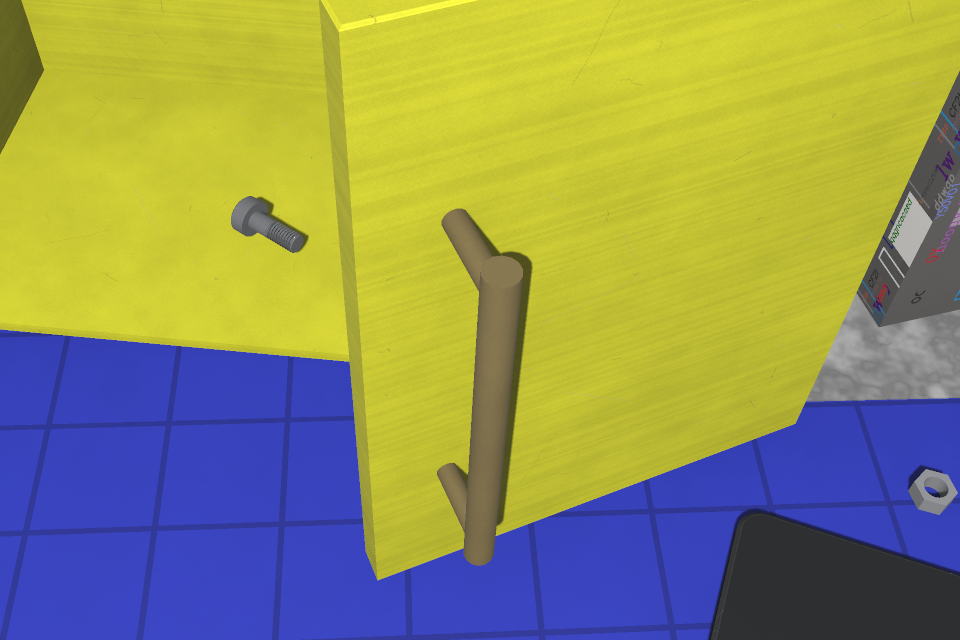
Along the camera's viewing axis, the bolt seen at (259,222) is 551 millimeters out.
Measured from the camera, the surface at (154,168) is 591 millimeters away.
The nut seen at (937,484) appears at a camera distance of 490 millimeters.
From the viewpoint of this photo, the surface at (891,324) is 550 millimeters away.
The distance between the camera and the surface at (394,454) comes out to 384 millimeters.
